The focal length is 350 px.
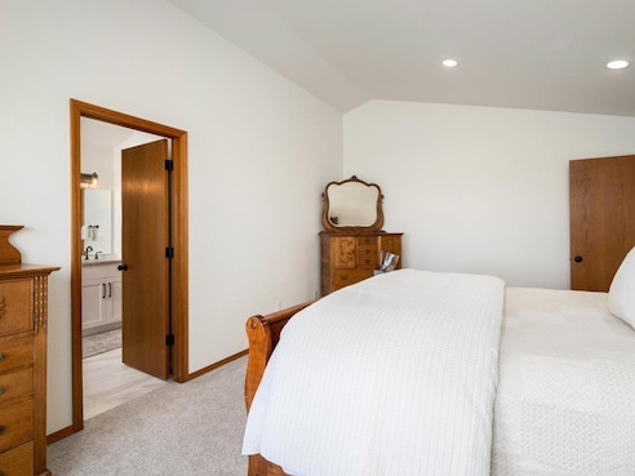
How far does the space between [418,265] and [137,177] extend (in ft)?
10.8

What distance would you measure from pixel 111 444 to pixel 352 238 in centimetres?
280

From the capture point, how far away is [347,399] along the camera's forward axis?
117 centimetres

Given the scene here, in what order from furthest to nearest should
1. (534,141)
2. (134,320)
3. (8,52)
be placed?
(534,141), (134,320), (8,52)

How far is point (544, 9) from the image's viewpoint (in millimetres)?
2060

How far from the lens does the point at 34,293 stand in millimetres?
1608

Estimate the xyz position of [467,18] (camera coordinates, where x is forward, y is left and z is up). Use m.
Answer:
(2.30, -1.02, 1.49)

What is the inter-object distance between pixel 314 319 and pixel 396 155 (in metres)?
3.64

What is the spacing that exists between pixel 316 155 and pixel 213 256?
6.50 feet

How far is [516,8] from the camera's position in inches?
82.6

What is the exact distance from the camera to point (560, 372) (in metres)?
1.08

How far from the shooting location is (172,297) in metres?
2.86

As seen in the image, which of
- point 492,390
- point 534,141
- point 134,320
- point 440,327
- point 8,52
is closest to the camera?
point 492,390

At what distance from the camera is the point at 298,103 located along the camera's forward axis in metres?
4.00

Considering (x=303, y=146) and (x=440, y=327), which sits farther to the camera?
(x=303, y=146)

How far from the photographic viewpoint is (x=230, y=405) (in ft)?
7.91

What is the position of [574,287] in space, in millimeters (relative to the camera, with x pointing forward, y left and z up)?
(3734, -2806, -527)

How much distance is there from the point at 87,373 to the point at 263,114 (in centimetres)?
276

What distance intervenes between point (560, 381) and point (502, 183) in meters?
3.52

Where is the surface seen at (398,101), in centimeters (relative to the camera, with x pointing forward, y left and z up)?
(450, -106, 179)

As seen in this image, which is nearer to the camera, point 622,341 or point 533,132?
point 622,341

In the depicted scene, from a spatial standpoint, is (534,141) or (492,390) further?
(534,141)

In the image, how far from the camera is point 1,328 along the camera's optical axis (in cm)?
152
